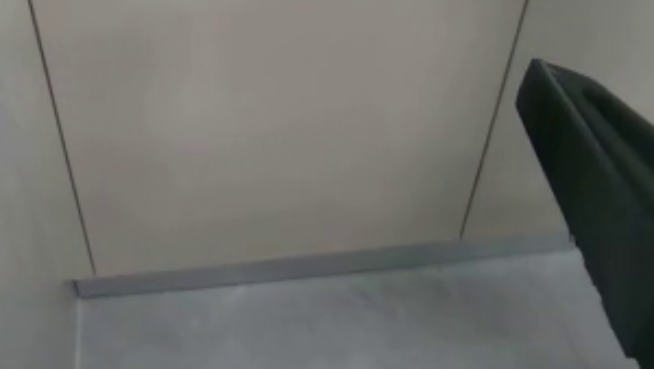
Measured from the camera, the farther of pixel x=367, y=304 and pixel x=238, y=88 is pixel x=367, y=304.
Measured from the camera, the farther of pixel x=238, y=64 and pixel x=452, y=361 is pixel x=452, y=361.
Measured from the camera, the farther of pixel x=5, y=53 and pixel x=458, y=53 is pixel x=458, y=53.
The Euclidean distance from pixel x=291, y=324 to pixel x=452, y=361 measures 7.1in.
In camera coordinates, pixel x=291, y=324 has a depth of 33.1in.
